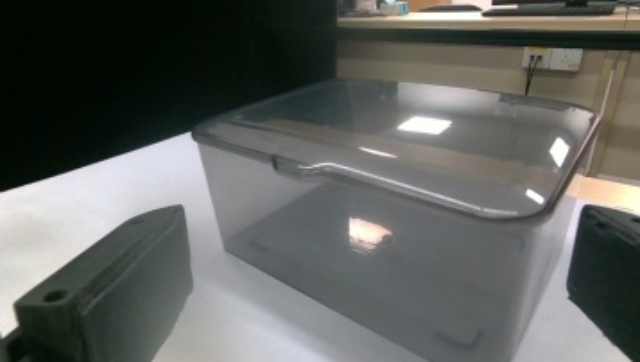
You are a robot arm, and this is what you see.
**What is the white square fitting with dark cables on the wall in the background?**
It looks like an electrical wall socket.

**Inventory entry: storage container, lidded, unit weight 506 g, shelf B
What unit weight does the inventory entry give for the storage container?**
The entry gives a unit weight of 506 g.

**Please report the distance between the lens and the point at (395, 219). Use cm. Answer in a sentence.**
I'd say 18.8 cm.

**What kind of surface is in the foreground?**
It is a plain white, flat surface, like a tabletop.

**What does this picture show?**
A clear, grey-tinted plastic container with a lid sits on a white surface between two dark gripper fingers, with a desk and a wall socket in the background.

**is point (169, 242) closer than 17 cm to the camera
Write 1 for yes and 0 for no.**
1

**Point (280, 18) is how far from the camera? Use cm. Tell me briefly.**
Estimated at 144.4 cm.

